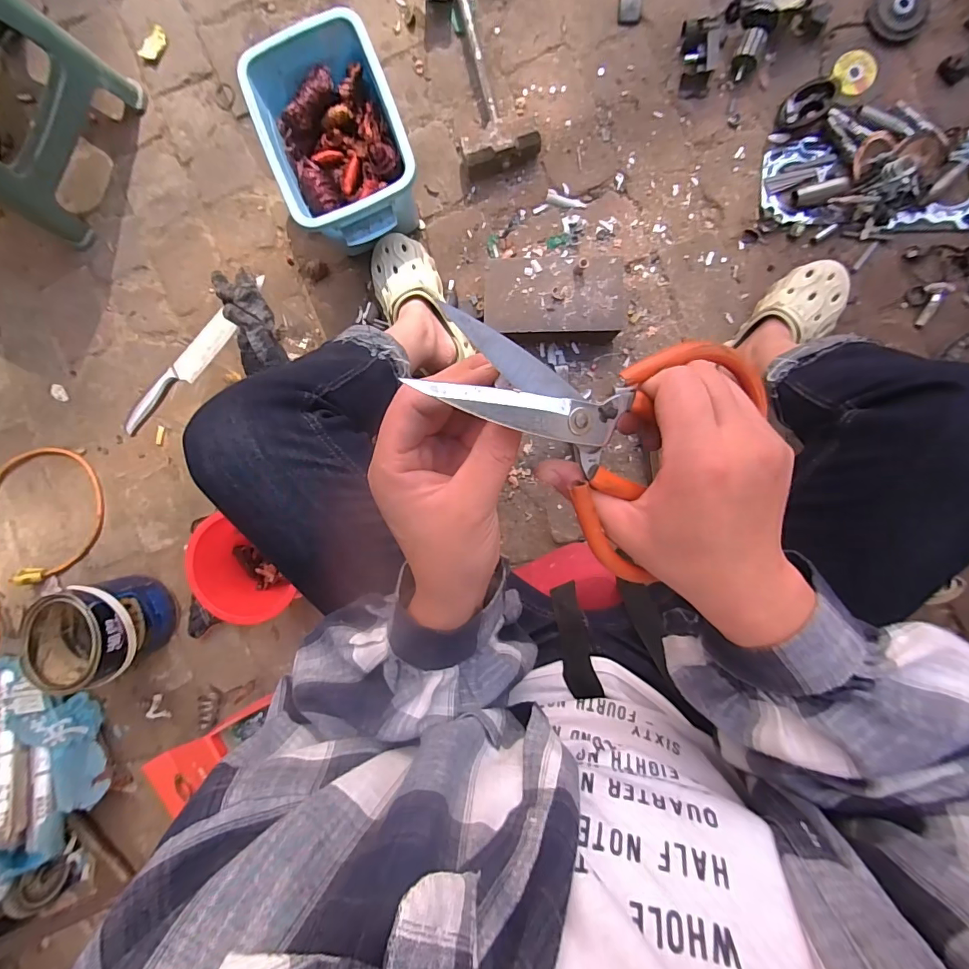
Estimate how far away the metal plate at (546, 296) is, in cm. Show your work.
Edges: (484, 296), (626, 296)
Physical size ≈ 23.5 cm
Size in the image = 626 − 484 = 142 px
Focal length ≈ 450 px
Depth = focal length × physical size / size in the image = 450 × 23.5 / 142 = 74.5 cm
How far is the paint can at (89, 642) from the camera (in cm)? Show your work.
Edges: (20, 654), (178, 610)
Physical size ≈ 29.9 cm
Size in the image = √((178 − 20)² + (654 − 610)²) = 164 px
Depth = focal length × physical size / size in the image = 450 × 29.9 / 164 = 82.0 cm
